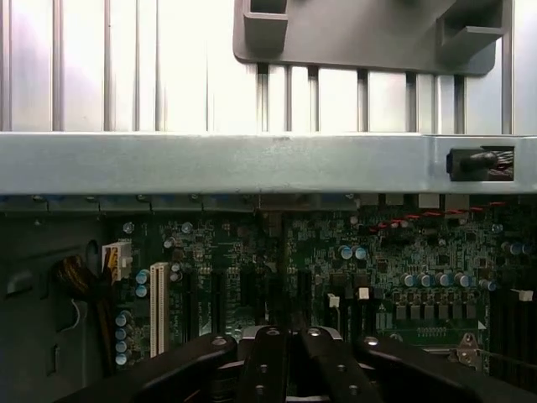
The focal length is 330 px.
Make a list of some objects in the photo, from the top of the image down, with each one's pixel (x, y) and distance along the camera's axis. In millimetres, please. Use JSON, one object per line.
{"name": "gray plastic tray", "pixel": [432, 36], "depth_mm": 259}
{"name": "green circuit board", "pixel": [417, 282], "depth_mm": 240}

